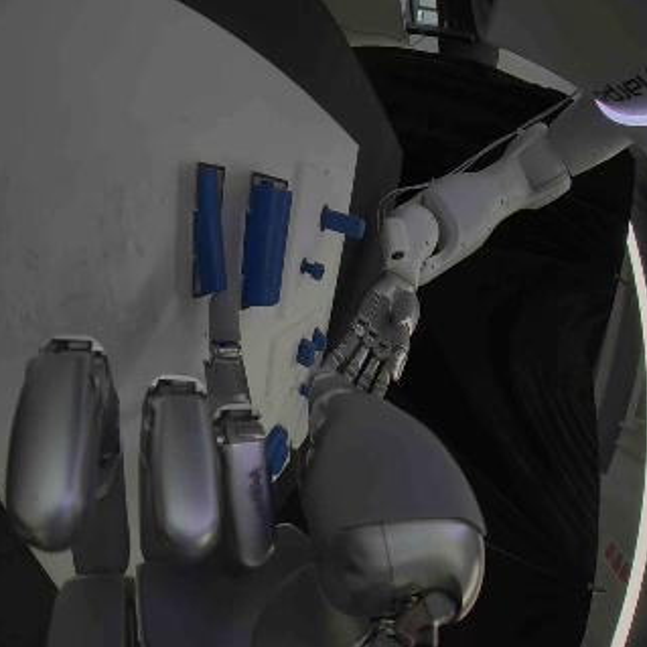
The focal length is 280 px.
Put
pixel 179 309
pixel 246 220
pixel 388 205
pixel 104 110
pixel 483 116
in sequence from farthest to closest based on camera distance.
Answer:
pixel 483 116, pixel 388 205, pixel 246 220, pixel 179 309, pixel 104 110

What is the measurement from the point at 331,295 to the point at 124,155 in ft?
0.989

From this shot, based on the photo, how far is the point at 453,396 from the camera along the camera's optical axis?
0.887 m

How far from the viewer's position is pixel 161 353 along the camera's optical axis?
5.22 inches

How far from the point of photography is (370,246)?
0.515 m

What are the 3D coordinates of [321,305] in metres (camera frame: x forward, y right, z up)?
(0.341, -0.002, 0.018)

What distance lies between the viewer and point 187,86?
107mm

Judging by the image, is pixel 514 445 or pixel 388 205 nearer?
pixel 388 205

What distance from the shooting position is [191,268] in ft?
0.461

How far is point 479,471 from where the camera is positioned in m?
0.820

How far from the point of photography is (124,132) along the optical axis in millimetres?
85

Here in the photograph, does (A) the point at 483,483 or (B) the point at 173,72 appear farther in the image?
(A) the point at 483,483

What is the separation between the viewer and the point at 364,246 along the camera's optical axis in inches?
18.63

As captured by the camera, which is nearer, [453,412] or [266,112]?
[266,112]

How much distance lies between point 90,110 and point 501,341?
3.778ft

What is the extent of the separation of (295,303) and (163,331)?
15.1cm

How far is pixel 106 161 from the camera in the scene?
0.082 metres

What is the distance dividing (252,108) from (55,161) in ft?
0.390

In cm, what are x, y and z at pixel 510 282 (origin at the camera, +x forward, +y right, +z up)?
(98.9, 75.9, 14.9)

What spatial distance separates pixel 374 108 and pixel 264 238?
0.331 m

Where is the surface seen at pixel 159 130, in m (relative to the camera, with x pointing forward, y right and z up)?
(0.100, -0.071, 0.074)

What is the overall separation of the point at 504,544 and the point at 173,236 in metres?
1.180

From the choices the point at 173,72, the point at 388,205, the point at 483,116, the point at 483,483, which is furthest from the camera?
the point at 483,116
